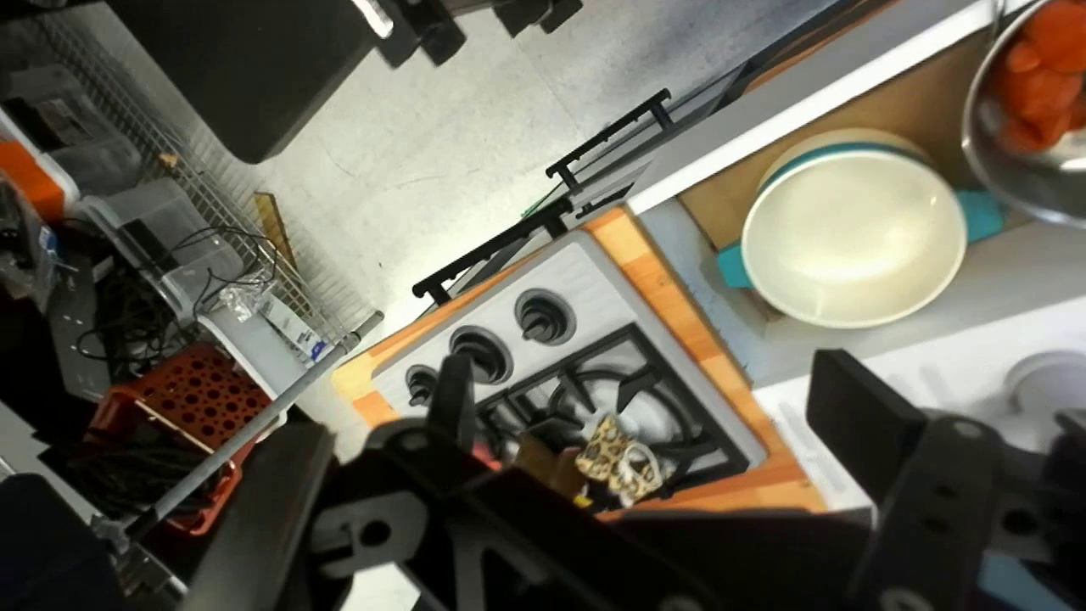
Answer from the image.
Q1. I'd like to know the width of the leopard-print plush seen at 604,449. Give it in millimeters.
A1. about 42 mm

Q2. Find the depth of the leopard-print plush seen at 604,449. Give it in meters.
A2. about 0.464 m

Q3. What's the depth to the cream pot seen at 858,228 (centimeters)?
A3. about 43.1 cm

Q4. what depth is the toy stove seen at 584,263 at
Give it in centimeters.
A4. about 42.9 cm

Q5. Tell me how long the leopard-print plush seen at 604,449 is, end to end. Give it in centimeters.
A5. about 6.0 cm

